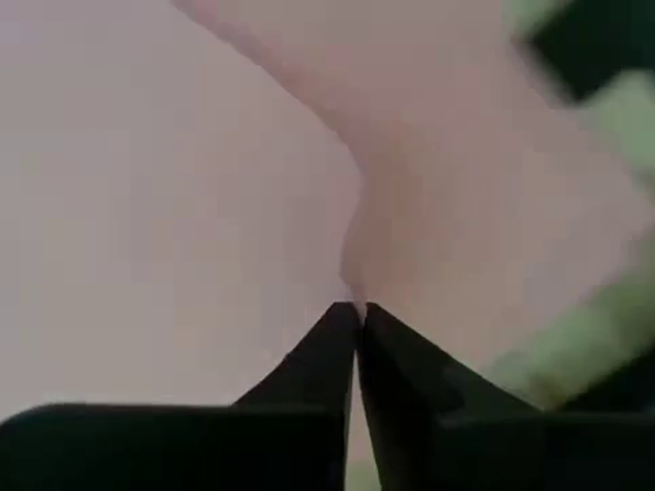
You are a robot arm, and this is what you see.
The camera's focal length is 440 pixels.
> depth of the surface at column 82, row 59
12.1 centimeters
> Which of the surface at column 156, row 194 or the surface at column 556, row 420 is the shorter distance from the camera?
the surface at column 556, row 420
> what depth is the surface at column 620, row 308 at
15.2 centimeters
> I want to know how far the surface at column 616, row 199 is from the camera.
14.0 centimeters
> Can you tell how far the surface at column 586, row 161 is from the camera?
13.6 centimeters
